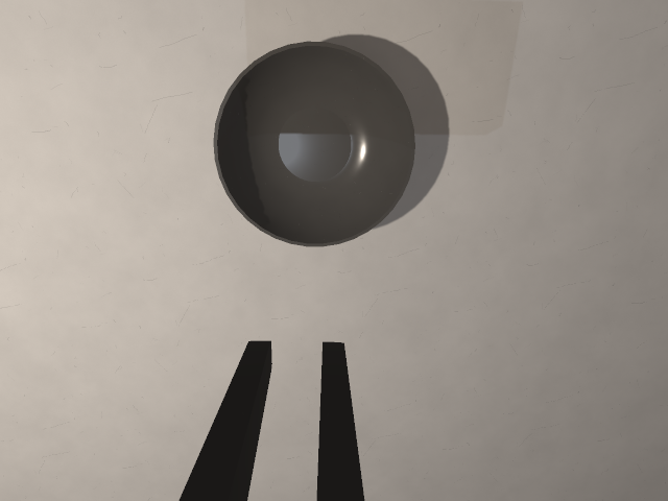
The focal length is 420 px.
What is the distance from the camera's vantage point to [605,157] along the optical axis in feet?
1.36

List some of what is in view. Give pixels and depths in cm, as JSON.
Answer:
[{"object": "bowl", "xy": [314, 144], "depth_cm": 39.3}]

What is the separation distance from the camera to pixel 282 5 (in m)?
0.35

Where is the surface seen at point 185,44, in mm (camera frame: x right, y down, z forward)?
(-127, -176, 361)

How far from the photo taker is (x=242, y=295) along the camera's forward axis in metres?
0.45

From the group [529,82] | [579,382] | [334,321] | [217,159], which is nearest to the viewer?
[217,159]

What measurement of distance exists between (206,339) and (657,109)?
509mm

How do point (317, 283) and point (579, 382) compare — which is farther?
point (579, 382)

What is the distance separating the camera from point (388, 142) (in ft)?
1.24

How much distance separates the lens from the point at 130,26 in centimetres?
35.4

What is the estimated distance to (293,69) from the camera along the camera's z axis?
35.0 cm

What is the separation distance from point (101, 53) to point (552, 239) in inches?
18.24

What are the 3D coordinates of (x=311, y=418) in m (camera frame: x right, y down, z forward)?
(-0.027, 0.204, 0.514)

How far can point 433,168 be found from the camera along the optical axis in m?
0.41

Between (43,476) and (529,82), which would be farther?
(43,476)

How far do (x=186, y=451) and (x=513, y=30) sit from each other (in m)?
0.58

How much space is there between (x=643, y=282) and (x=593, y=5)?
0.29 metres

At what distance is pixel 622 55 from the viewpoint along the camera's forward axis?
38.2 cm
